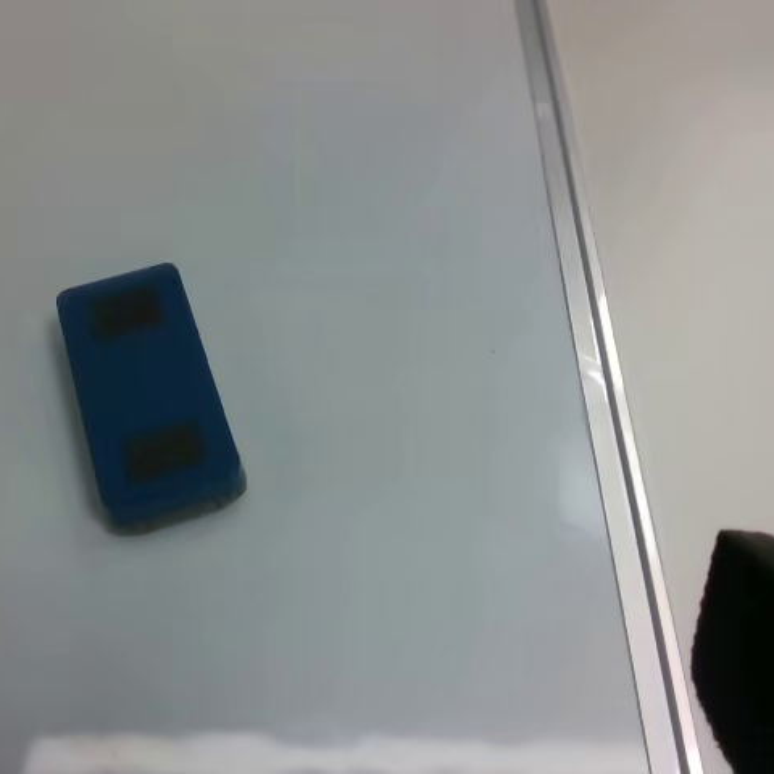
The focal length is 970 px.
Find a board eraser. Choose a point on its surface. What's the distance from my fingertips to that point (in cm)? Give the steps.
Where the fingertips would meet: pixel (310, 642), depth ≈ 12.0 cm
Board eraser: pixel (163, 450), depth ≈ 37.9 cm
Ahead = object depth − fingertip depth = 37.9 − 12.0 = 25.9 cm
Right of the fingertips ≈ -4.7 cm
Down from the fingertips ≈ -0.8 cm
Straight-line distance = √(ahead² + right² + down²) = √(25.9² + (-4.7)² + (-0.8)²) = 26.3 cm
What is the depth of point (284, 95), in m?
0.536
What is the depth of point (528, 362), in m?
0.428
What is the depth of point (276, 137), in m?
0.517
